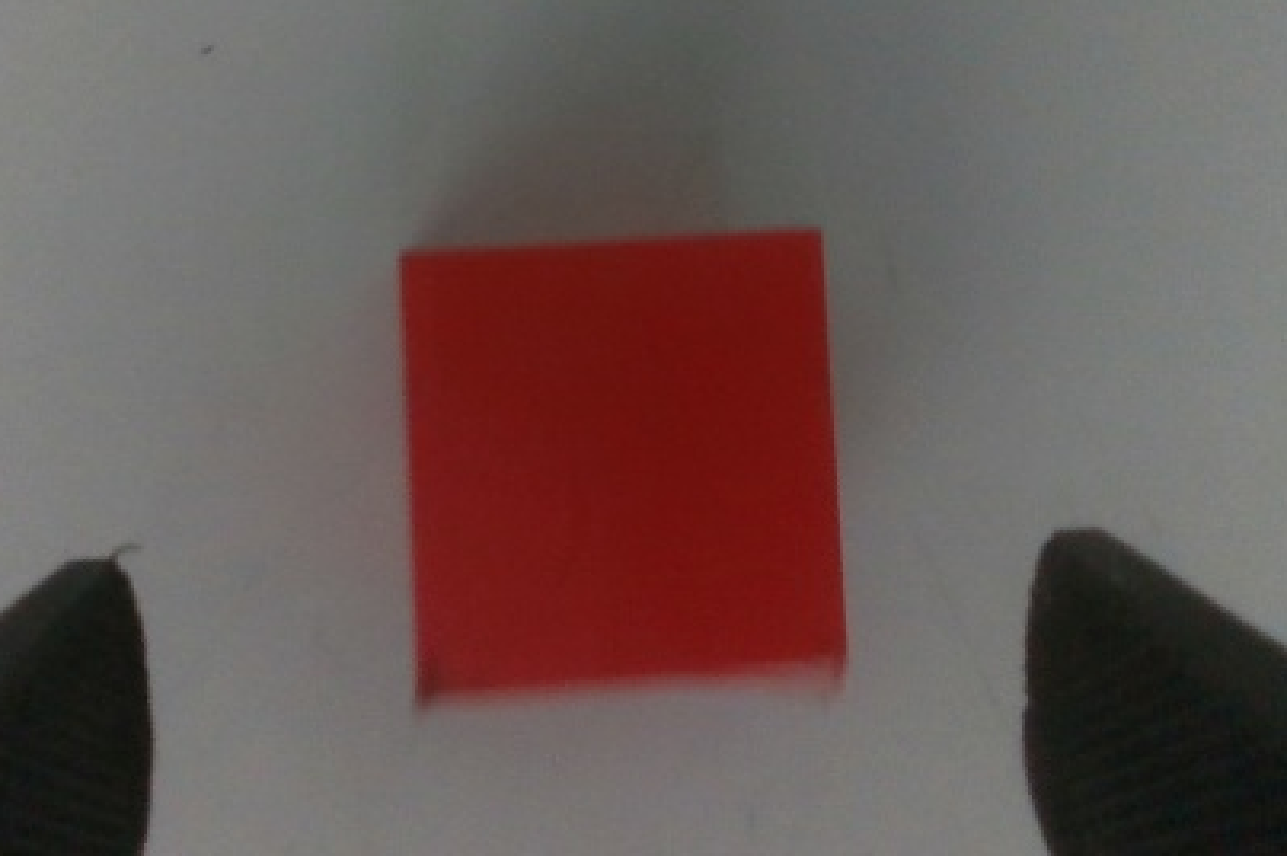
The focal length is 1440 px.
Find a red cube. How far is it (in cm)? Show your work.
Pixel: (621, 359)
Edge pixels: (611, 244), (633, 678)
Span in pixels = √((633 - 611)² + (678 - 244)²) = 435 px
Physical span ≈ 4.9 cm
Distance from the camera = focal length · physical span / span in pixels = 1440 · 4.9 / 435 = 16.2 cm
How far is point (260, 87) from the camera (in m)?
0.213
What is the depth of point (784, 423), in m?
0.167
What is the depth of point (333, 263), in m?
0.214
